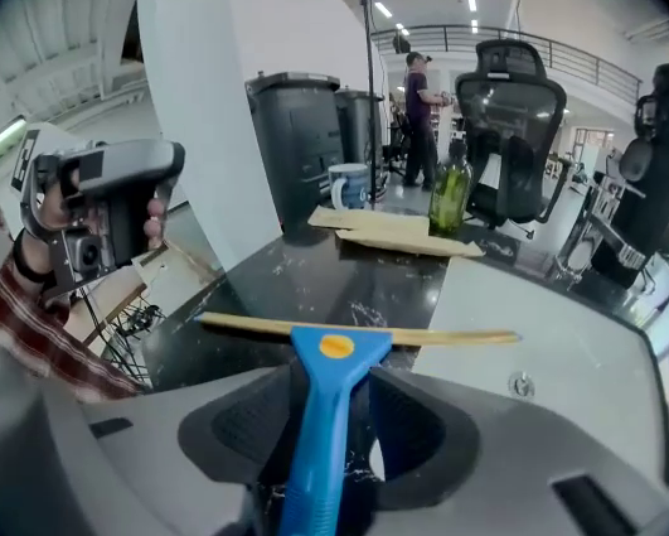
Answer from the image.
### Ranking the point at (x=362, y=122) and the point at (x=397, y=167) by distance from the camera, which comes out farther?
Farther: the point at (x=397, y=167)

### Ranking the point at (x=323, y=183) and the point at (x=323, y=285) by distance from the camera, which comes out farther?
Farther: the point at (x=323, y=183)

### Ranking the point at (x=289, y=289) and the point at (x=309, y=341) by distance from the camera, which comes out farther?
Farther: the point at (x=289, y=289)

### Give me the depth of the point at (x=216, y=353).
Depth: 6.5 inches.

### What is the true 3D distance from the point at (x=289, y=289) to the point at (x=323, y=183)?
I'd say 39.9 inches.

